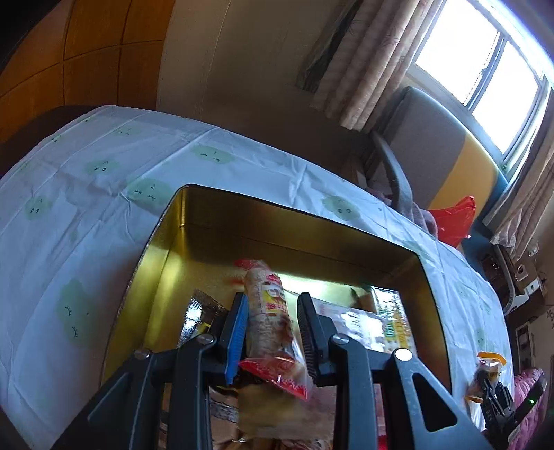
Question: Compared with the cloud-print tablecloth located at column 103, row 193, is the open gold-lined box located at column 166, row 249 closer to the camera? Return a boolean.
Answer: True

Question: Of the point at column 230, row 372 and the red-trimmed biscuit pack located at column 268, row 311, which has the smaller depth?
Answer: The point at column 230, row 372

Question: Check whether the distance from the camera to the point at column 227, row 236 exceeds 0.08 metres. Return a boolean.
Answer: True

